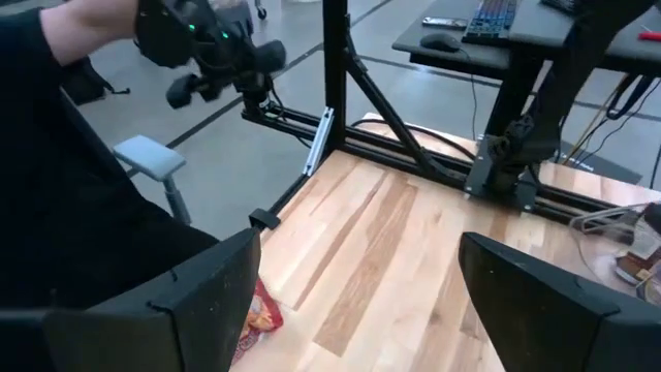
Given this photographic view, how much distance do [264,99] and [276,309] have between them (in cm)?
55.1

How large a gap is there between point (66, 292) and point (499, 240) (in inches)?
34.84

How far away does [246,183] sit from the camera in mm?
1946

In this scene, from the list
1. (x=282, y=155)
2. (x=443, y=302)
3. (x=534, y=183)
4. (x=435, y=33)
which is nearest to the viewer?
(x=443, y=302)

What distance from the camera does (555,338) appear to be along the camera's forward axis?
0.221ft

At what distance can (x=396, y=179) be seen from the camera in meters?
0.72

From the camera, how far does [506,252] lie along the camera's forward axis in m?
0.09

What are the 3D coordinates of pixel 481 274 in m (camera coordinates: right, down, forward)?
(0.042, 0.024, 0.093)

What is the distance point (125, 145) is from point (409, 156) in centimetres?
81.5

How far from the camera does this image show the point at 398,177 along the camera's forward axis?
721mm

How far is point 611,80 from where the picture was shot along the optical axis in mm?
2679

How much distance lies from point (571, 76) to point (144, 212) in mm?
963

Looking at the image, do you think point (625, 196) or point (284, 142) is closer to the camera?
point (625, 196)

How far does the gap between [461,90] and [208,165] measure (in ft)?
6.59

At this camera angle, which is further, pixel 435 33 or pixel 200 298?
pixel 435 33

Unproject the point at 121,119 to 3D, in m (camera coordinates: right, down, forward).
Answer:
(-1.541, -0.498, 2.449)

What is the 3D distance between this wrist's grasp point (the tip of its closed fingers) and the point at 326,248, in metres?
0.49

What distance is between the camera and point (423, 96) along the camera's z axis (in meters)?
2.62

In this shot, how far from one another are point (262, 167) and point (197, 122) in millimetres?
735

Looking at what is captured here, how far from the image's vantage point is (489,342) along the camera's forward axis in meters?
0.47

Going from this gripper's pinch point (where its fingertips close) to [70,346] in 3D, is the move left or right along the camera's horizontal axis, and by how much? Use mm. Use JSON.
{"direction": "left", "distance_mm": 40}

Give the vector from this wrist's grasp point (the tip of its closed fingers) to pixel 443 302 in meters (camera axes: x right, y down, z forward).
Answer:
(0.163, 0.159, 0.406)

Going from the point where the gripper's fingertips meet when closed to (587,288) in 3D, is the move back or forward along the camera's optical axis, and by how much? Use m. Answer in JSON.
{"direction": "back", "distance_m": 0.042}

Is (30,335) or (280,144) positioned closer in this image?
(30,335)

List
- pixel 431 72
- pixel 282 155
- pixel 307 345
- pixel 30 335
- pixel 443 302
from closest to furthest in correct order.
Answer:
pixel 30 335 → pixel 307 345 → pixel 443 302 → pixel 282 155 → pixel 431 72

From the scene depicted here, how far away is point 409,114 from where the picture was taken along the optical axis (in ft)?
8.03

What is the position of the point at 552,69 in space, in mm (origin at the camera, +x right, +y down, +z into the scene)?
(318, -169, 479)
